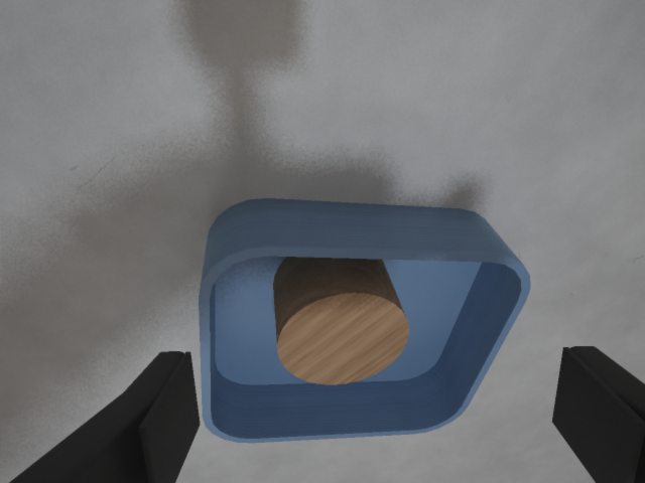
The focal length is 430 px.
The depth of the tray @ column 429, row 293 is 25.6 cm.
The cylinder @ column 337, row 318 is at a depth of 19.5 cm.
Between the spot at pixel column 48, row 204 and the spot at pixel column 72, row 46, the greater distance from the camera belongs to the spot at pixel column 48, row 204.
